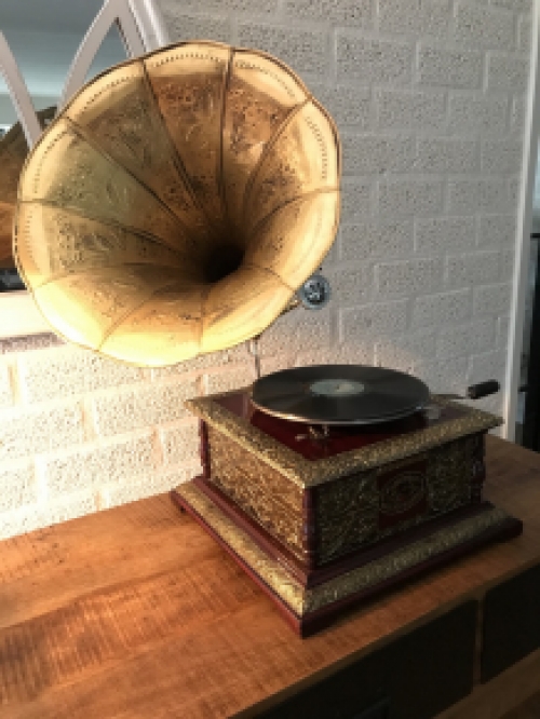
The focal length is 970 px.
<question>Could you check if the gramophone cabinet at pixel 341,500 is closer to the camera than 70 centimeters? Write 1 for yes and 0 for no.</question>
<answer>0</answer>
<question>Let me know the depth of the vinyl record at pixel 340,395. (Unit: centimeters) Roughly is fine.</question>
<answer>137 centimeters.</answer>
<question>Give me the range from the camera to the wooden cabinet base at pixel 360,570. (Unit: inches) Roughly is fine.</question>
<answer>51 inches.</answer>
